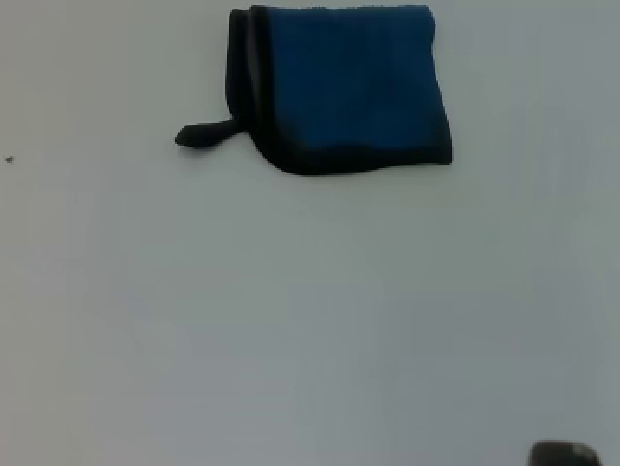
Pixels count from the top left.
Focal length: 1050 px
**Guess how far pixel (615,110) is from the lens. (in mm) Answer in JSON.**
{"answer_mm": 586}

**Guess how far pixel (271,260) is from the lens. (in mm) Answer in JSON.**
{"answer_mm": 541}

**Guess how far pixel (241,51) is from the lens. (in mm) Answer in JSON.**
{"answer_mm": 591}

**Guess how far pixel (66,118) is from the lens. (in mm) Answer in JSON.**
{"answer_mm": 592}

